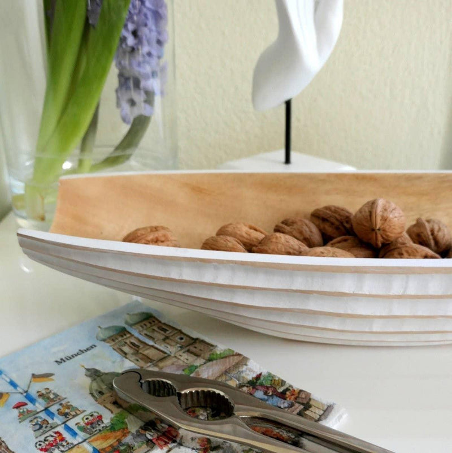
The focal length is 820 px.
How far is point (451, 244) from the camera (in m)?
0.566
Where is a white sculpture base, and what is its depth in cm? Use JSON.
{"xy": [280, 166], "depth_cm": 78.6}
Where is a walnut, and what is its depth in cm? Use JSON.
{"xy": [409, 252], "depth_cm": 53.4}
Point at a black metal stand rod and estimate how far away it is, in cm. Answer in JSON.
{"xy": [288, 130], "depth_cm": 78.2}
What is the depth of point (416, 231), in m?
0.573
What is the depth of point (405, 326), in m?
0.511
